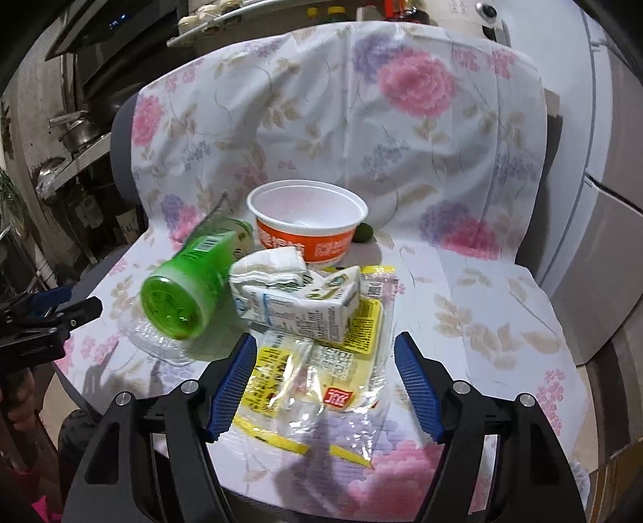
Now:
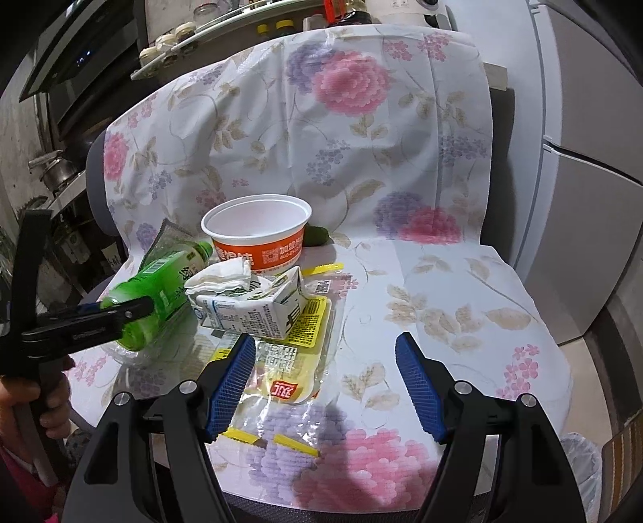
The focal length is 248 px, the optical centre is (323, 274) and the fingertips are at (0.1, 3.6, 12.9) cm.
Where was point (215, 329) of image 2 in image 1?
[257, 323]
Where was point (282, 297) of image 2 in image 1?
[346, 299]
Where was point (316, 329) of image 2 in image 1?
[371, 335]
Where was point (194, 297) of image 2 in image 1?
[239, 287]
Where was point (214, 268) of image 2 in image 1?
[263, 255]
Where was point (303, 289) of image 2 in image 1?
[360, 291]
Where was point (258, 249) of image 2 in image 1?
[312, 240]
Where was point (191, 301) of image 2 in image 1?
[234, 290]
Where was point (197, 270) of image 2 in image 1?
[243, 255]
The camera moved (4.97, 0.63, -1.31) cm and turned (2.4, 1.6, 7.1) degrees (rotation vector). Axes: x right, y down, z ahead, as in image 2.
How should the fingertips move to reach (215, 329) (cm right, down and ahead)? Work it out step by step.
Match in image 1: (257, 323)
Lens distortion: too large to triangulate
Estimated depth ≈ 23.1 cm
Right of the camera ≈ -11.0 cm
Down from the camera ≈ 5.5 cm
Offset = (right, down, depth) - fingertips = (-11.0, 5.5, 23.1) - (0.1, 3.6, 12.9) = (-11.1, 1.9, 10.2) cm
Would the fingertips close on that exact spot? no
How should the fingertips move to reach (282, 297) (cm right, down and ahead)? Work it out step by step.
Match in image 1: (346, 299)
Lens distortion: small
Corrected for the turn = (346, 299) rotated by (-2.4, -1.6, -7.1) degrees = (343, 307)
Disparity in x = 343 - 282 = 61 px
Pixels from centre = 343 - 323 = 20 px
Depth = (focal length * move right - pixels from centre * move ahead) / disparity = (248 * 4.97 - 20 * (-1.31)) / 61 = (1232.56 - (-26.2)) / 61 = 1258.76 / 61 = 20.6 cm
Right of the camera = (x - centre x) * depth / focal length = (282 - 323) * 20.6 / 248 = -3.4 cm
Down from the camera = (y - centre y) * depth / focal length = (297 - 274) * 20.6 / 248 = 1.9 cm
Offset = (right, down, depth) - fingertips = (-3.4, 1.9, 20.6) - (0.1, 3.6, 12.9) = (-3.5, -1.7, 7.7) cm
Would the fingertips close on that exact spot? no
